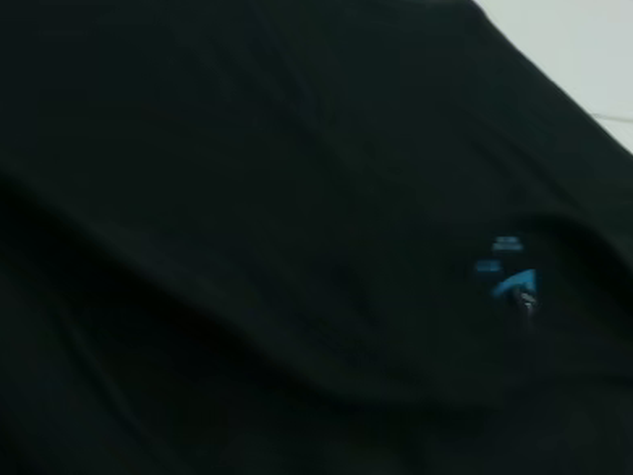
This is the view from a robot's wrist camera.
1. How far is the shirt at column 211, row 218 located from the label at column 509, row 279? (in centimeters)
I get 13.4 cm.
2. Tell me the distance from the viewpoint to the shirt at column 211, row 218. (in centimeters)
33.7 cm from the camera.
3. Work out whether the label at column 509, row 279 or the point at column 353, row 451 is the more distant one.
The label at column 509, row 279 sits farther back.
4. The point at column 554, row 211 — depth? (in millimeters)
About 465 mm.
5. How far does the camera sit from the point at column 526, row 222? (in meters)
I'd estimate 0.449 m.
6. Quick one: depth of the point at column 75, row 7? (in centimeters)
40.4 cm, roughly.
